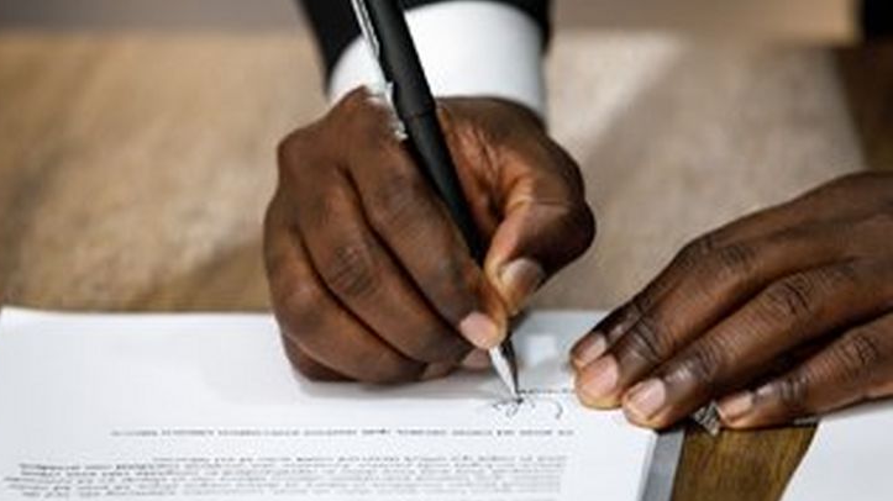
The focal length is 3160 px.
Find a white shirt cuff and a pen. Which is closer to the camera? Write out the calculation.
White shirt cuff: pixel (463, 53), depth ≈ 98.7 cm
Pen: pixel (414, 106), depth ≈ 86.6 cm
Compare the depths: 86.6 < 98.7
Closer to the camera: pen
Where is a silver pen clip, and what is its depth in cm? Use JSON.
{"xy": [371, 38], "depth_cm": 85.9}
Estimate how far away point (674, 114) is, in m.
1.036
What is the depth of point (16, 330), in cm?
91.1
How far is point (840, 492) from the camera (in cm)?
81.9
